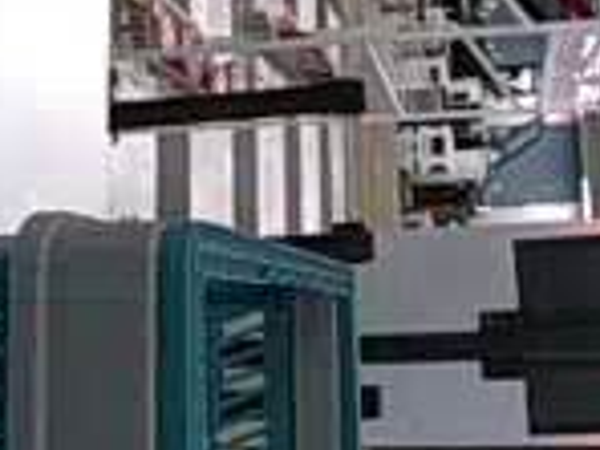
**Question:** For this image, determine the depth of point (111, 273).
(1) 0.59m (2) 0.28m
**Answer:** (2) 0.28m

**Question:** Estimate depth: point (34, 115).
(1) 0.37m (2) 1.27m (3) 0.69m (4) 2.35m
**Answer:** (3) 0.69m

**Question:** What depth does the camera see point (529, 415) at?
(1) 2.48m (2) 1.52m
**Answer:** (2) 1.52m

